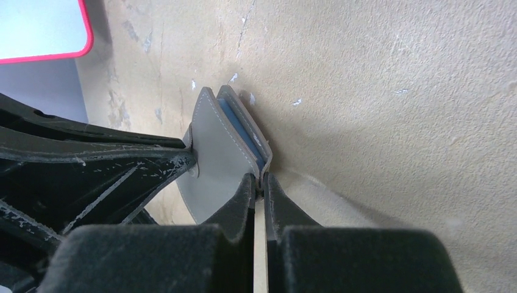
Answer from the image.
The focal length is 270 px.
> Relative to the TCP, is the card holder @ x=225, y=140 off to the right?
Nope.
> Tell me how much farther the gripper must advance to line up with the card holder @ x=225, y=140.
Still 1.9 cm.
